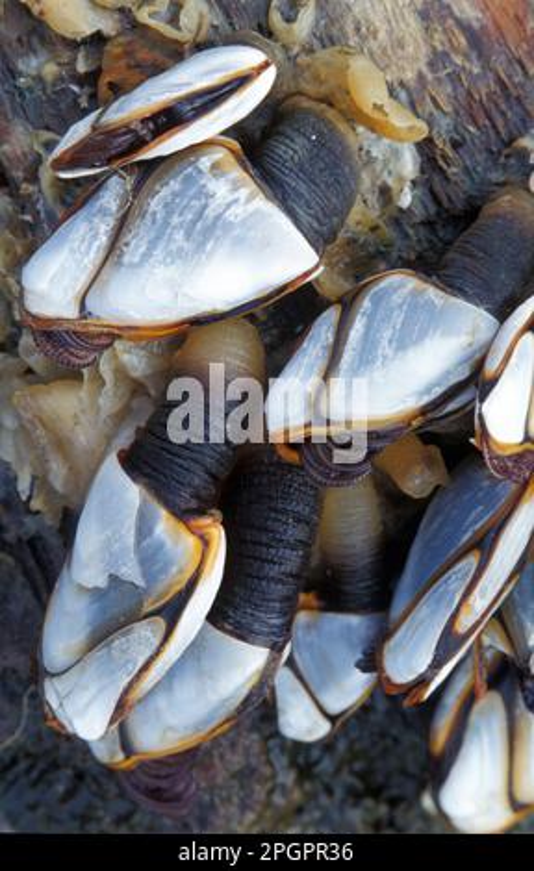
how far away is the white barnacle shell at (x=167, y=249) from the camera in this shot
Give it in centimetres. 18.7 centimetres.
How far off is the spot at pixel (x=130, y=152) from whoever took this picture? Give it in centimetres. 18.6 centimetres.
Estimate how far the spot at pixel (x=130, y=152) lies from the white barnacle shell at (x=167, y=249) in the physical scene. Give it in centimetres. 1.1 centimetres.
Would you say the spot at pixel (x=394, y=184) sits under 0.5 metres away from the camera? Yes.
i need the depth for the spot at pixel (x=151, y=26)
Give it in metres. 0.196 metres.
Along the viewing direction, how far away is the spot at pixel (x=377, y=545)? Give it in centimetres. 22.7 centimetres.
